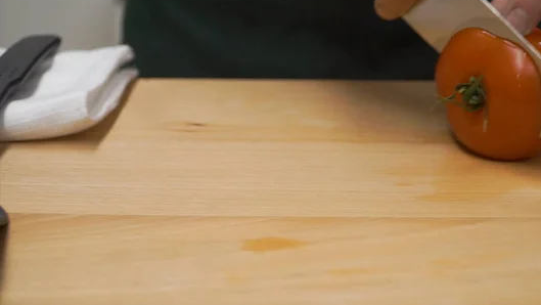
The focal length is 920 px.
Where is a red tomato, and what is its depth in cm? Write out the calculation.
Pixel: (497, 92)
Endpoints: (485, 31), (508, 160)
Size in pixels = sqrt((508 - 485)^2 + (160 - 31)^2) = 131 px
True size ≈ 7.3 cm
Depth = focal length * true size / size in pixels = 920 * 7.3 / 131 = 51.3 cm
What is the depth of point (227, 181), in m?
0.50
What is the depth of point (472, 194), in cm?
49.8
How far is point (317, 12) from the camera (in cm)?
66.8
